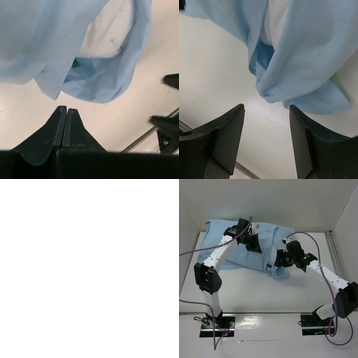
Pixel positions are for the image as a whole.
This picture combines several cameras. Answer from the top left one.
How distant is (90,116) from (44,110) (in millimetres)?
98

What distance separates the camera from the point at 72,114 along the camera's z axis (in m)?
0.13

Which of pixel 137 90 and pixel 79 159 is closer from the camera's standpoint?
pixel 79 159

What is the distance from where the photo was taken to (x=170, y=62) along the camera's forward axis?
51.7cm

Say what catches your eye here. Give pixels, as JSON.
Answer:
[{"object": "pillow", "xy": [107, 31]}]

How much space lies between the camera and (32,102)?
35.5cm

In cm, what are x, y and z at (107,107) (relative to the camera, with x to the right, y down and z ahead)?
(3.4, 3.5, 44.7)

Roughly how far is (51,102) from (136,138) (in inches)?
9.77

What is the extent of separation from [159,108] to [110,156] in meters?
0.55

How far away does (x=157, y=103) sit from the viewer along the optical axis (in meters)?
0.54

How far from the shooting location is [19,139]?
14.25 inches

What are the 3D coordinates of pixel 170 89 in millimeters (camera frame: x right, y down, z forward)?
(190, 1, 553)

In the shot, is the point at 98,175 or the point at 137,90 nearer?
the point at 98,175

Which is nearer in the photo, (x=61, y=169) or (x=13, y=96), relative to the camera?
(x=61, y=169)

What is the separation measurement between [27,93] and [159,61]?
0.29m

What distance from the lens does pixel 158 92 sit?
526 millimetres

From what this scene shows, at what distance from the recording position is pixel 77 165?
0.103ft

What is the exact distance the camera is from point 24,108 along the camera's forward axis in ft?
1.15
